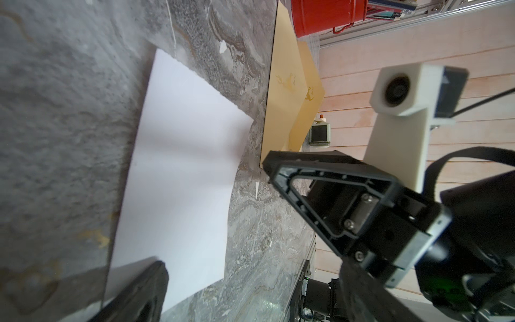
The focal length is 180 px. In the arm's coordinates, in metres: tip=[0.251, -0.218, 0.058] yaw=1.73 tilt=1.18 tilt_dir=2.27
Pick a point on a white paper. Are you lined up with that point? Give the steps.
White paper: at (181, 181)
Spot straight below the gripper: (190, 250)
Gap right in the picture ≈ -0.009 m
Gap up in the picture ≈ 0.042 m
Picture right, in the arm's axes = (cos(yaw), sin(yaw)) = (cos(1.73), sin(1.73)) = (-0.159, 0.987)
Picture up, in the arm's axes = (-sin(yaw), cos(yaw)) = (-0.987, -0.159)
Move = gap right × picture right + gap up × picture up = -0.009 × (-0.159, 0.987) + 0.042 × (-0.987, -0.159) = (-0.040, -0.016) m
Target = tip + move = (0.251, -0.218) + (-0.040, -0.016) = (0.211, -0.234) m
Distance to move = √((-0.040)² + (-0.016)²) = 0.043 m
Lined up (within 0.02 m)? 0.043 ≥ 0.02, so no
